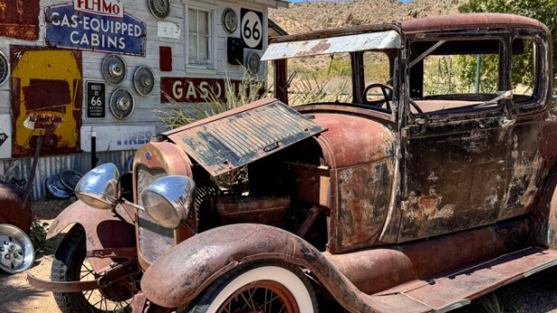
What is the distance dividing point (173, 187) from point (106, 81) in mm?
6711

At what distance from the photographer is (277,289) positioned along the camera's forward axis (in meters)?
3.02

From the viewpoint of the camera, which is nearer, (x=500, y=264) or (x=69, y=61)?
(x=500, y=264)

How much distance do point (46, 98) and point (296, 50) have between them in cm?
564

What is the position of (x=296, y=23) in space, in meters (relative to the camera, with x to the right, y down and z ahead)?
(1.59, -11.14, 49.22)

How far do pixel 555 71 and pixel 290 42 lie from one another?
1207 centimetres

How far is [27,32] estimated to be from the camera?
27.1 ft

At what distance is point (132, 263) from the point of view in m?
3.88

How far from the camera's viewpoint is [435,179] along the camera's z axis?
3804mm

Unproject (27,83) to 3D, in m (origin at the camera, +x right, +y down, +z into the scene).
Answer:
(-3.43, -1.01, 8.36)

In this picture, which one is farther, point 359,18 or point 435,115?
point 359,18

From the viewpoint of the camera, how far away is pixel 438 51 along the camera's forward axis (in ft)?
14.4

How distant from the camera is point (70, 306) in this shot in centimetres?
406

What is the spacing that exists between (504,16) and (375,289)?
2.12 meters

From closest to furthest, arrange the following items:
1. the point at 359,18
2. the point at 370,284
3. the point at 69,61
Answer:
1. the point at 370,284
2. the point at 69,61
3. the point at 359,18

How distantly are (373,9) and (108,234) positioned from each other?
178 ft

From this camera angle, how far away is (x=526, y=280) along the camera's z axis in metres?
4.82

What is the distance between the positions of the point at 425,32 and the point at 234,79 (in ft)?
26.1

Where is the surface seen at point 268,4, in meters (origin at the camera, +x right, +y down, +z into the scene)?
(-0.20, -3.07, 11.91)

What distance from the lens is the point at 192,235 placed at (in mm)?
3335

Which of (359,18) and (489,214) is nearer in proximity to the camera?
(489,214)

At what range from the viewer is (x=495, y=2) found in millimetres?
13830

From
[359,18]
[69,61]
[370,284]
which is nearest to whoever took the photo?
[370,284]
